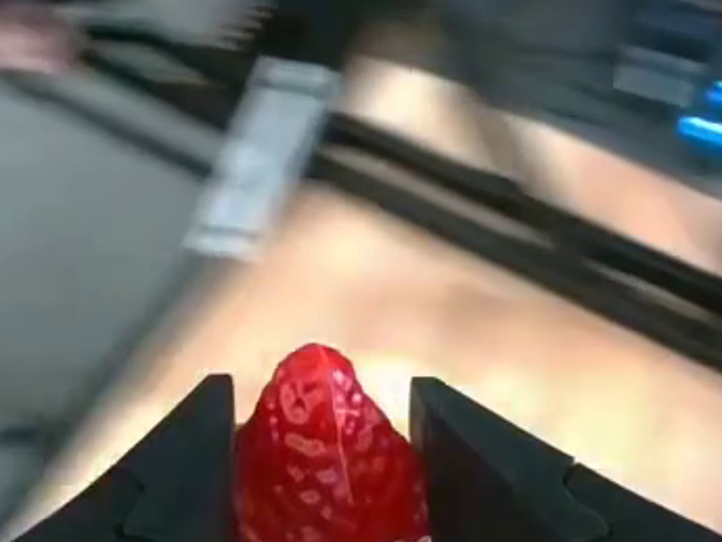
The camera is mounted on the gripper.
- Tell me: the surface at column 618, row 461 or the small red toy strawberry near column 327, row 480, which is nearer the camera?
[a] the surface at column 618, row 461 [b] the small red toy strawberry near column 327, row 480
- b
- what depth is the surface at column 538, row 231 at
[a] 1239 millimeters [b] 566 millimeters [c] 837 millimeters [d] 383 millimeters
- b
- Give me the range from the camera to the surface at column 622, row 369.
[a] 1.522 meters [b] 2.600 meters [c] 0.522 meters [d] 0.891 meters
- c
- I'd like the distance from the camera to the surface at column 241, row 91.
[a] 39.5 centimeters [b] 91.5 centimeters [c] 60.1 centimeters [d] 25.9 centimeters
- c
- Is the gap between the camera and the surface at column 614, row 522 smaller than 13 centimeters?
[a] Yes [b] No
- a
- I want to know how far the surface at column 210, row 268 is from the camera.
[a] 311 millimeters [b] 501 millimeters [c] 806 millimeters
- b
